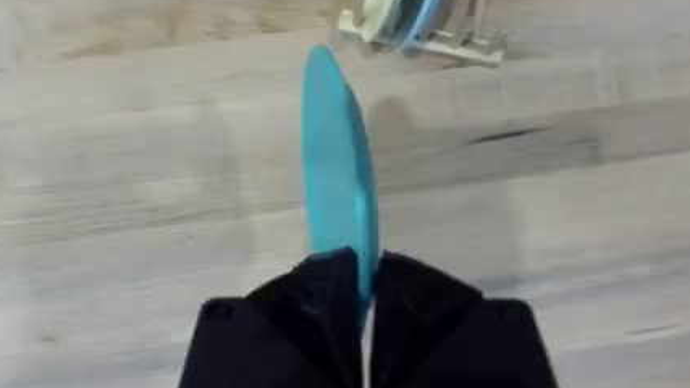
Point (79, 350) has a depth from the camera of 46 centimetres.
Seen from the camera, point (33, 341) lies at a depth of 46 centimetres.
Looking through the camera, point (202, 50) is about 47 centimetres away.
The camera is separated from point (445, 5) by 47 centimetres.
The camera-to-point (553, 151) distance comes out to 47 centimetres.
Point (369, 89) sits 47 centimetres from the camera.
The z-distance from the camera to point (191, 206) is 46 centimetres.
